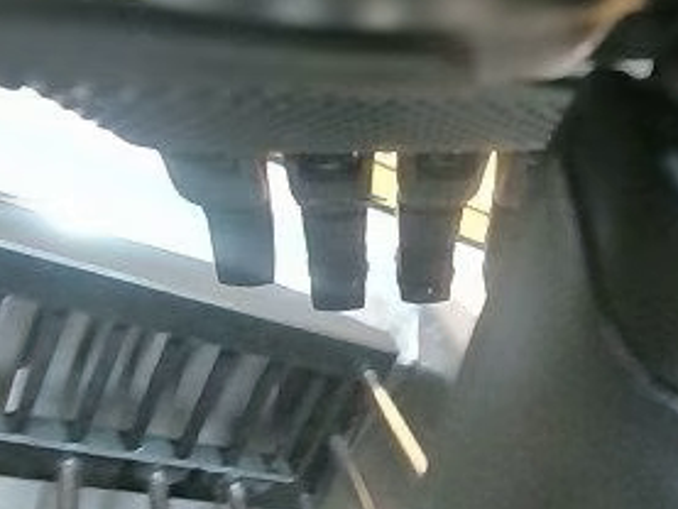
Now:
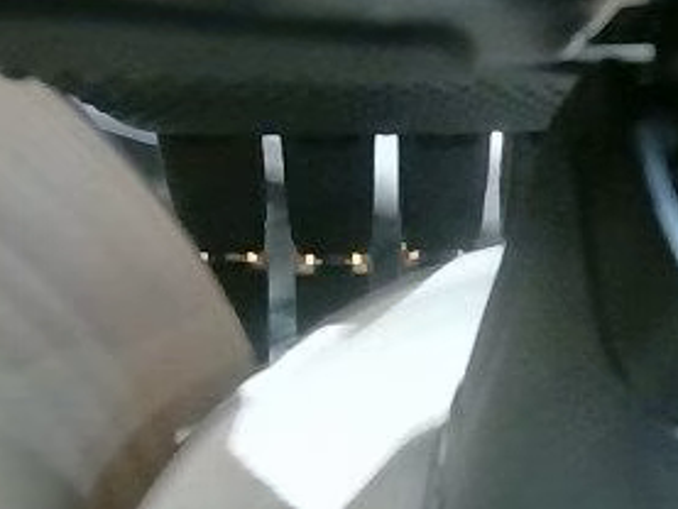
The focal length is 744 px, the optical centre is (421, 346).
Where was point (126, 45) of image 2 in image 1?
on the gripper
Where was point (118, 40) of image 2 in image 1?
on the gripper
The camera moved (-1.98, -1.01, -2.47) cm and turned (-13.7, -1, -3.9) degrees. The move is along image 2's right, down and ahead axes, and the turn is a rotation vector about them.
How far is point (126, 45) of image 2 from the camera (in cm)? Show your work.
Same point in image 1: it moves with the camera, so can't triangulate
Depth by eye: about 5.9 cm
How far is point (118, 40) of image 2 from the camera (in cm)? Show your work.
Same point in image 1: it moves with the camera, so can't triangulate
Depth by eye: about 5.8 cm
